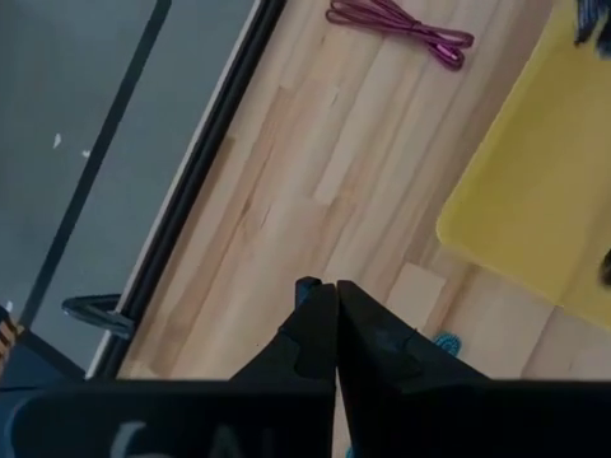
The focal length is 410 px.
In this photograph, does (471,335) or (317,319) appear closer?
(317,319)

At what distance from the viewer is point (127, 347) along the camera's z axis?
0.501m

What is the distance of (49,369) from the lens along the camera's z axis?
5.147ft

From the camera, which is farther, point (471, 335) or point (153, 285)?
point (153, 285)

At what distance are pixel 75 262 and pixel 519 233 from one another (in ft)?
5.344

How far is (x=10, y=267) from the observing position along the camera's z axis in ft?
5.523

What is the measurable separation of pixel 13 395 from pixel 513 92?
1.995 m

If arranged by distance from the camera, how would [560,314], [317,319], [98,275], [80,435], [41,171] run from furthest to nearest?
1. [41,171]
2. [98,275]
3. [560,314]
4. [317,319]
5. [80,435]

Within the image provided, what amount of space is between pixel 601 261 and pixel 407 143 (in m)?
0.206

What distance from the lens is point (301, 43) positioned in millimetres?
475

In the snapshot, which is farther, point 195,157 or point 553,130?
point 195,157

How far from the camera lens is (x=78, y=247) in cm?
158.9

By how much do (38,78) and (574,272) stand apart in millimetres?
2067

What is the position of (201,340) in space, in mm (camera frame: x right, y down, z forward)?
(-120, 129, 475)

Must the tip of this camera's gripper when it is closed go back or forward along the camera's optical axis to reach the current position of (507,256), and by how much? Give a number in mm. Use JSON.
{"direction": "forward", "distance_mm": 276}

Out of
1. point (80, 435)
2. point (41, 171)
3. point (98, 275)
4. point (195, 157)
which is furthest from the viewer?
point (41, 171)

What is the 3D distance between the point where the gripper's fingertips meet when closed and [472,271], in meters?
0.325

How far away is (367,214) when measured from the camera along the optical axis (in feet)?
1.420

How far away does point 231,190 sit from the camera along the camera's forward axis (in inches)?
18.98

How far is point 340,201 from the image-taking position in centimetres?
44.3

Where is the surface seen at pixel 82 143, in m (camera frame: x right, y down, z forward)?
(-0.894, -0.344, 1.633)

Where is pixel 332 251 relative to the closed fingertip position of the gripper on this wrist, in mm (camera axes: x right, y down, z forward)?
(20, 4, 330)

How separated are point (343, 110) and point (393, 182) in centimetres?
10.0

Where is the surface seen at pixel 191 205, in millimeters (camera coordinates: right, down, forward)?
(-137, -28, 494)

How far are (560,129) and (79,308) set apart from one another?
1.784 ft

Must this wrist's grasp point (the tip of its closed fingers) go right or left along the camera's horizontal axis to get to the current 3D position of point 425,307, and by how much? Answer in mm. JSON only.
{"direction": "right", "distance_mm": 109}

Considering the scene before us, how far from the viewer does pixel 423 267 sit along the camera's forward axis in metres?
0.410
